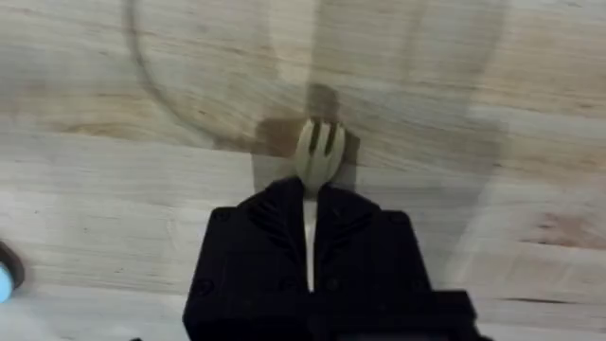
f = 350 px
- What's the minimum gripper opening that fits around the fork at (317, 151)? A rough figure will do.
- 3 cm
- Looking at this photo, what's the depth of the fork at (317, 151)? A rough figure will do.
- 20 cm
